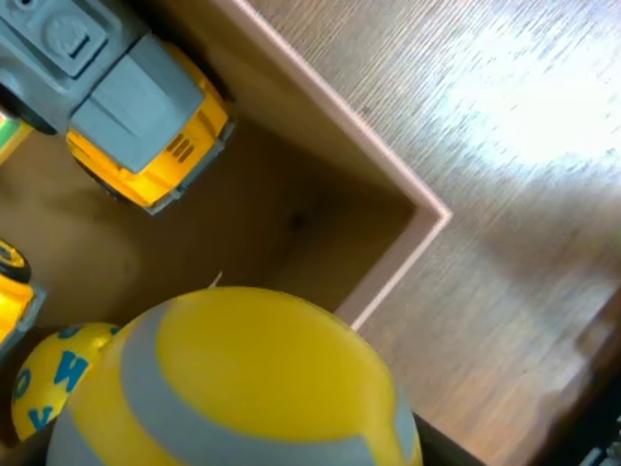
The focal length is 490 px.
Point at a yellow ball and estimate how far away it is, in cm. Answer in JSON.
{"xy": [65, 354], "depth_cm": 19.0}
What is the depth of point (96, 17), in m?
0.149
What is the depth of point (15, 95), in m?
0.169
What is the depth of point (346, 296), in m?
0.165
